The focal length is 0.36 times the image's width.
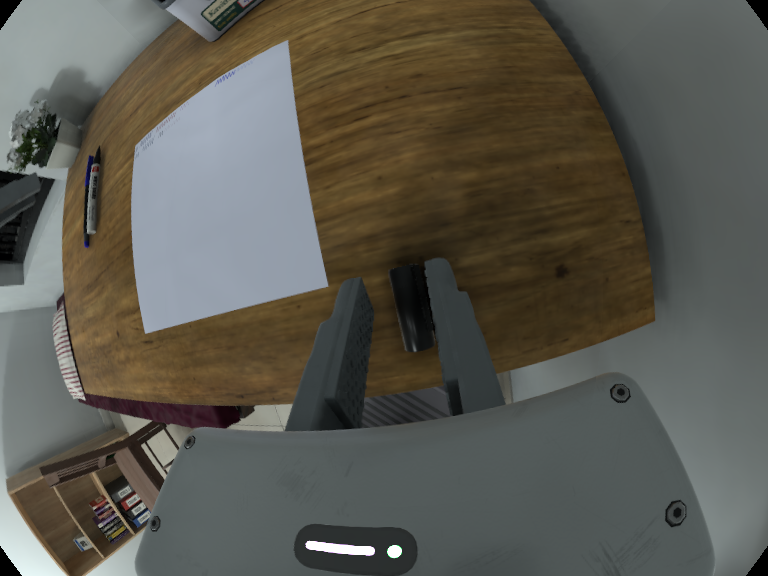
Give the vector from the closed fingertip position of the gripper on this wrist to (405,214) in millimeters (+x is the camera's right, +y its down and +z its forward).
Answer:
(4, -34, 5)

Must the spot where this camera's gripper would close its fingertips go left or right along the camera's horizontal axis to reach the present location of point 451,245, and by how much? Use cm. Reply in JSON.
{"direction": "right", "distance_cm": 2.9}

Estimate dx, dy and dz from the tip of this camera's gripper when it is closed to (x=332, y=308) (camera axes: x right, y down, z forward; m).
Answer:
(-0.038, 0.019, 0.016)

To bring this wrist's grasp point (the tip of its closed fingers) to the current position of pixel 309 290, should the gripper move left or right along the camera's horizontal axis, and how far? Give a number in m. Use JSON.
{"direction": "left", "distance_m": 0.052}

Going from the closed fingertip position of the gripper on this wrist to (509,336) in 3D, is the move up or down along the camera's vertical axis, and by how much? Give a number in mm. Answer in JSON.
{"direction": "down", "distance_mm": 34}

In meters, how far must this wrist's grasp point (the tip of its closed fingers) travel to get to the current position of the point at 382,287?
0.014

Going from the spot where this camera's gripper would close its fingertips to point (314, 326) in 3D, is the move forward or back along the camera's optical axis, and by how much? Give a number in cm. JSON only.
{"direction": "forward", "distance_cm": 1.8}

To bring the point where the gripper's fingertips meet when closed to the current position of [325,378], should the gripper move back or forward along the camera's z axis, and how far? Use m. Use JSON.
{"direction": "back", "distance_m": 0.068}

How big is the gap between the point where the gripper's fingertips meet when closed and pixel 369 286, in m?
0.020

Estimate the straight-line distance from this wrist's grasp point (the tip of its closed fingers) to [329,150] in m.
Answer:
0.089

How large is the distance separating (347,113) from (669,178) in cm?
21.7

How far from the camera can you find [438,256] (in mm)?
149

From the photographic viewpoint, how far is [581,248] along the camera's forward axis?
133 millimetres

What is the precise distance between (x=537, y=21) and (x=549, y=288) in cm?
21.1

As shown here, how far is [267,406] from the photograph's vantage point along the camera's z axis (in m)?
1.038

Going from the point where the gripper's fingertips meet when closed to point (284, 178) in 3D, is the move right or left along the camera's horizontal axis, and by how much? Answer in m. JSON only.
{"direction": "left", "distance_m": 0.072}

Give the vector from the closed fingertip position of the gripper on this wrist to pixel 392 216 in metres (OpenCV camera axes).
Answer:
(-0.003, -0.033, 0.006)

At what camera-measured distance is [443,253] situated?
14.8cm

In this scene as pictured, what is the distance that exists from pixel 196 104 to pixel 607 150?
33.2cm

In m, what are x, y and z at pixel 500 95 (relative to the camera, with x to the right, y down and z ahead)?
(0.073, -0.121, 0.135)
